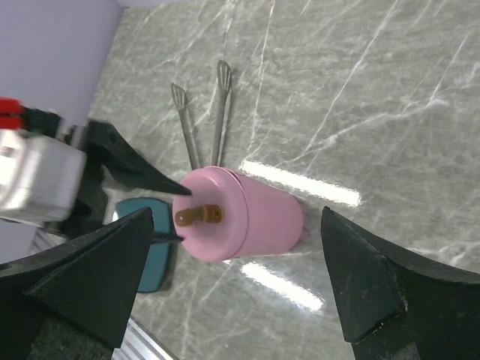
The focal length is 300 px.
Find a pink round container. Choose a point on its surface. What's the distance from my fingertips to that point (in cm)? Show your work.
Where the fingertips would meet: pixel (234, 215), depth ≈ 14.9 cm
Pink round container: pixel (262, 223), depth ≈ 33.4 cm
Forward = object depth − fingertip depth = 33.4 − 14.9 = 18.5 cm
Right of the fingertips ≈ 2.5 cm
Down from the fingertips ≈ 3.2 cm
Straight-line distance = √(forward² + right² + down²) = √(18.5² + 2.5² + 3.2²) = 18.9 cm
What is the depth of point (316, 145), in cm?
45.5
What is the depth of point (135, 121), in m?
0.72
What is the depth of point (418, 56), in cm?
40.1
